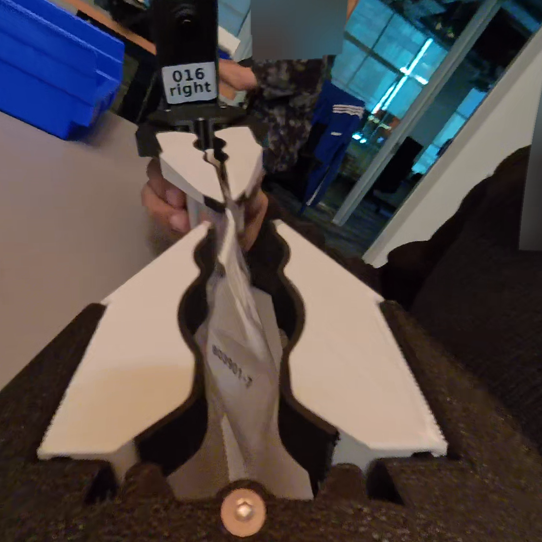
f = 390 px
Out of the bench at <24, 182> and the spot at pixel <446, 29>, which one is the farther away?
a: the spot at pixel <446, 29>
b: the bench at <24, 182>
a
From the camera's point of view, is the spot at pixel <288, 166> or the spot at pixel <403, 437> farther away?
a: the spot at pixel <403, 437>
b: the spot at pixel <288, 166>
b
I'm trying to figure out if the spot at pixel <14, 351> or the spot at pixel <172, 415> is closer to the camera. Which?
a: the spot at pixel <14, 351>
b: the spot at pixel <172, 415>
b
Who's closer to the camera, the spot at pixel <43, 224> or the spot at pixel <363, 354>?
a: the spot at pixel <363, 354>
b: the spot at pixel <43, 224>
a
